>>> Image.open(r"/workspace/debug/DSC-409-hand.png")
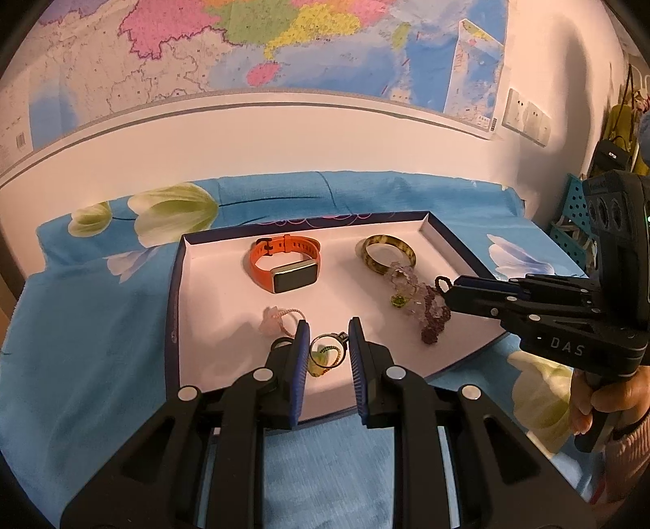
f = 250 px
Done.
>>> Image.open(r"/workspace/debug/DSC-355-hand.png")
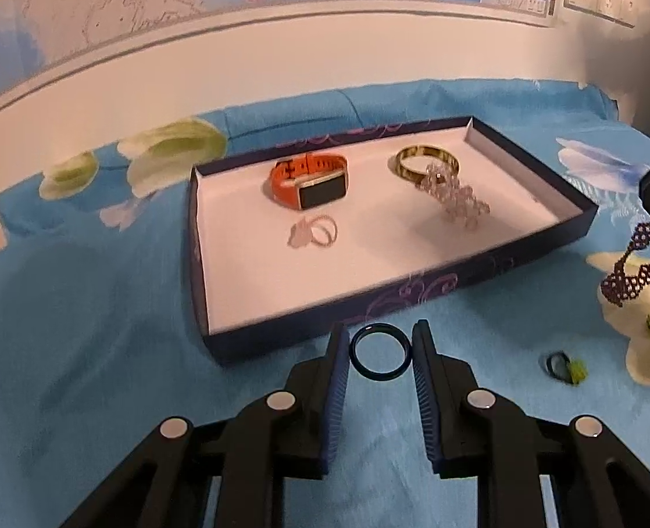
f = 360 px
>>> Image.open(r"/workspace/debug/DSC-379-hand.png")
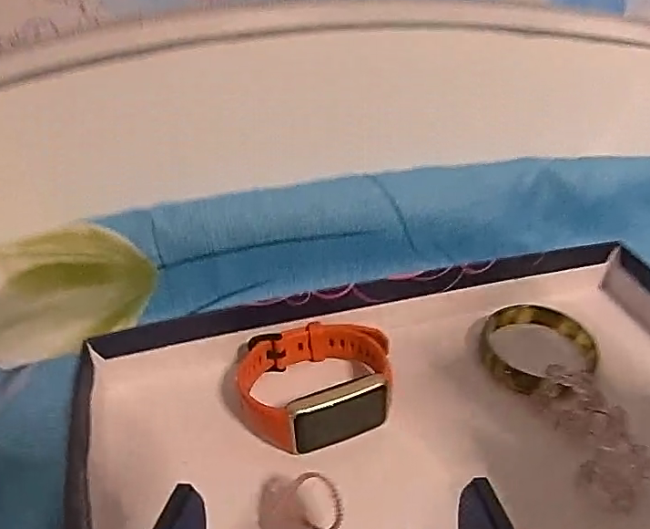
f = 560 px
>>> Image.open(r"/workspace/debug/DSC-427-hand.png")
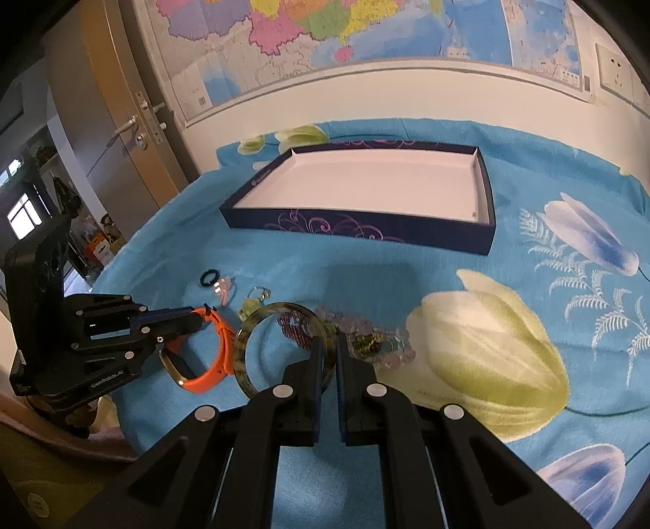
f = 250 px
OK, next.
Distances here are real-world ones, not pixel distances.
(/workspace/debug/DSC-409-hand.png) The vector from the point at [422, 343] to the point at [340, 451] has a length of 0.11 m.
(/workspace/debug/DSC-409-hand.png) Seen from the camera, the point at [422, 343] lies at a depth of 0.19 m.
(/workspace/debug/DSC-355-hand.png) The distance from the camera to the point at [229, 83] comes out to 0.35 m.
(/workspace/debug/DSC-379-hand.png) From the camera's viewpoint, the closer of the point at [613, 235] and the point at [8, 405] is the point at [8, 405].
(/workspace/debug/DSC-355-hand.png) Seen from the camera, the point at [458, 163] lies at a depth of 0.31 m.
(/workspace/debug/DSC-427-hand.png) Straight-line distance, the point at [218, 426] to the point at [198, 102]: 0.72 m.
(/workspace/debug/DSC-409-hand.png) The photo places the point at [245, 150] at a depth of 0.28 m.
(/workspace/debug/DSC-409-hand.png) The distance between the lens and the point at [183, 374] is 0.13 m.
